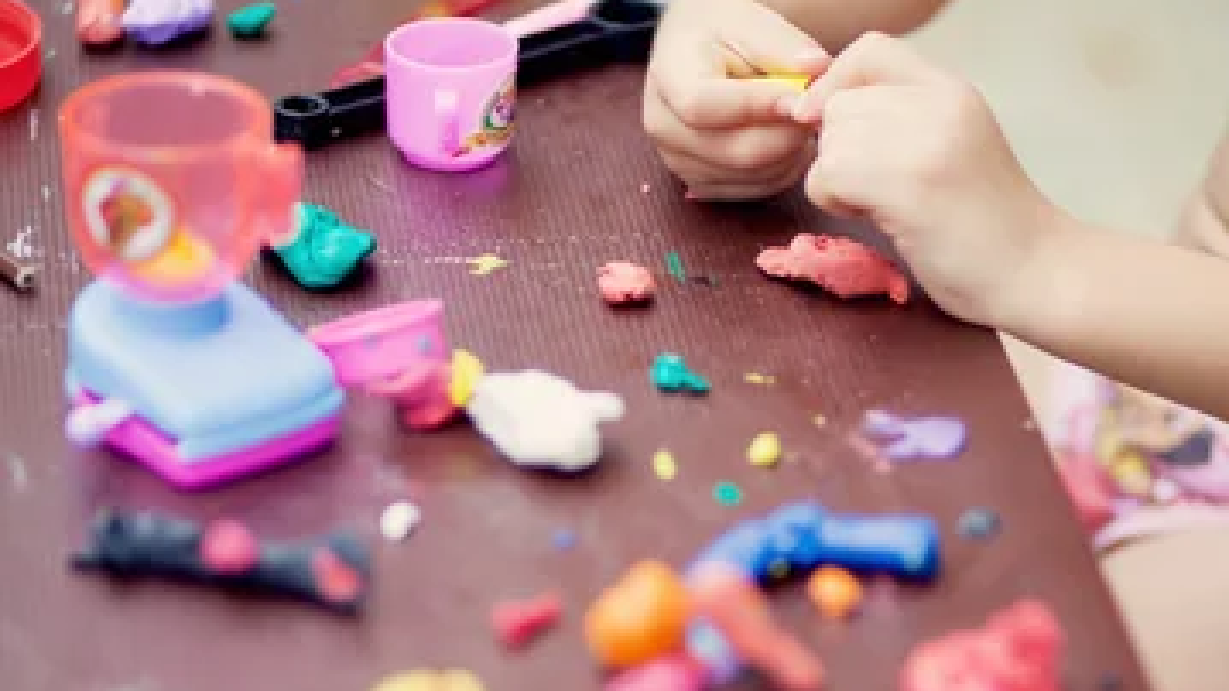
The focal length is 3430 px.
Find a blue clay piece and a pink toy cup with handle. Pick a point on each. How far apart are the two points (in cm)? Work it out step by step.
Blue clay piece: at (830, 542), depth ≈ 81.3 cm
Pink toy cup with handle: at (176, 183), depth ≈ 81.7 cm
Gap in the image plane ≈ 17.8 cm
Depth gap = 81.7 − 81.3 = 0.4 cm
Straight-line distance = √(gap in the image plane² + depth gap²) = √(17.8² + 0.4²) = 17.8 cm
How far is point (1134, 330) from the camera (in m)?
0.932
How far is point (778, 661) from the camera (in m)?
0.783
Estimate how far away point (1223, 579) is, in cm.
101.0
